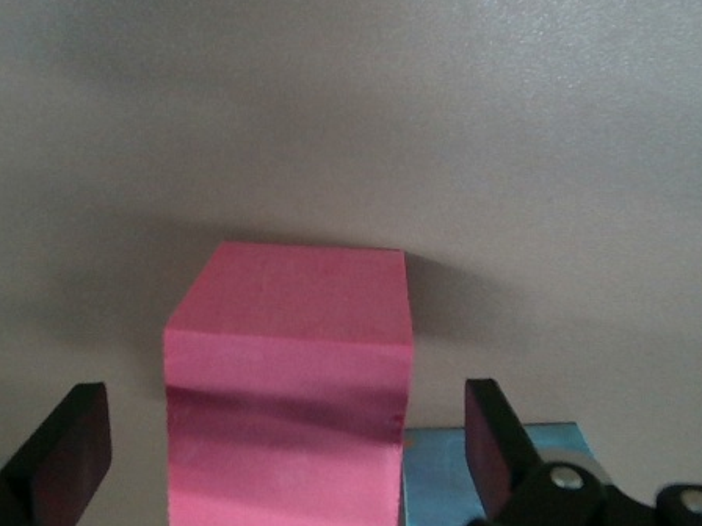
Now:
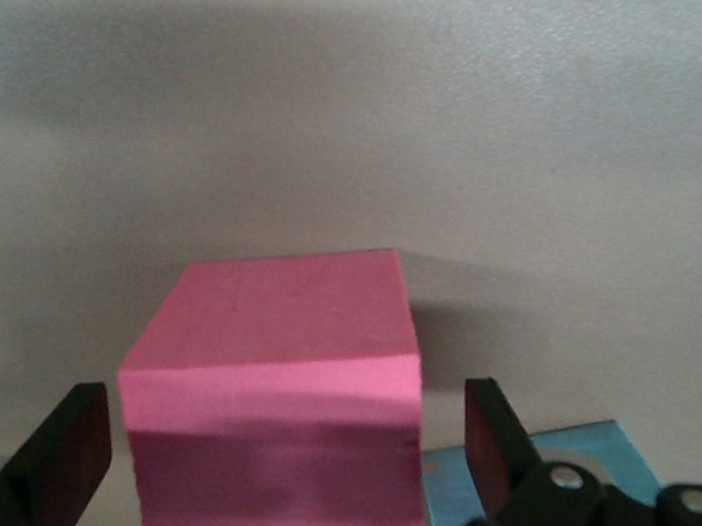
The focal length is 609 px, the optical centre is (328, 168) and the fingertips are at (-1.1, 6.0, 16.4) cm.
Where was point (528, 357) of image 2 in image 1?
[506, 358]
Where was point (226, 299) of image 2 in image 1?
[253, 278]
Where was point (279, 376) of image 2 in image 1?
[297, 350]
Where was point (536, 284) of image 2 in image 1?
[522, 296]
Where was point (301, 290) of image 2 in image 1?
[318, 278]
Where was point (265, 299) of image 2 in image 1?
[285, 280]
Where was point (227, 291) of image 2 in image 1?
[254, 271]
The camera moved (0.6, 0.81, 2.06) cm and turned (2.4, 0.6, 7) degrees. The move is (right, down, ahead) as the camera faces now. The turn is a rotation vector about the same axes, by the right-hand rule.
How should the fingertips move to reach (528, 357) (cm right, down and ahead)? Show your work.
Match in image 1: (506, 358)
Lens distortion: small
Corrected for the turn = (506, 358) rotated by (-2.4, -0.6, -7) degrees = (525, 363)
Shift in y = 363 − 357 = 6 px, too small to triangulate
Estimated depth ≈ 17.6 cm
Right of the camera = (x − centre x) × depth / focal length = (528 − 328) × 17.6 / 609 = 5.8 cm
Down from the camera = (y − centre y) × depth / focal length = (357 − 168) × 17.6 / 609 = 5.5 cm
Offset = (right, down, depth) − fingertips = (5.8, 5.5, 17.6) − (-1.1, 6.0, 16.4) = (6.9, -0.5, 1.2) cm
Between the fingers? no
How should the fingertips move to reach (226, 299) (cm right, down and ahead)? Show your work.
Match in image 1: (253, 278)
Lens distortion: small
Corrected for the turn = (253, 278) rotated by (-2.4, -0.6, -7) degrees = (262, 313)
Shift in x = 262 − 226 = 36 px
Pixels from centre = 262 − 328 = -66 px
Depth = (focal length × move right − pixels from centre × move ahead) / shift = (609 × 0.6 − (-66) × 2.06) / 36 = (365.4 − (-135.96)) / 36 = 501.36 / 36 = 13.9 cm
Right of the camera = (x − centre x) × depth / focal length = (226 − 328) × 13.9 / 609 = -2.3 cm
Down from the camera = (y − centre y) × depth / focal length = (299 − 168) × 13.9 / 609 = 3.0 cm
Offset = (right, down, depth) − fingertips = (-2.3, 3.0, 13.9) − (-1.1, 6.0, 16.4) = (-1.2, -3.0, -2.5) cm
Between the fingers? no
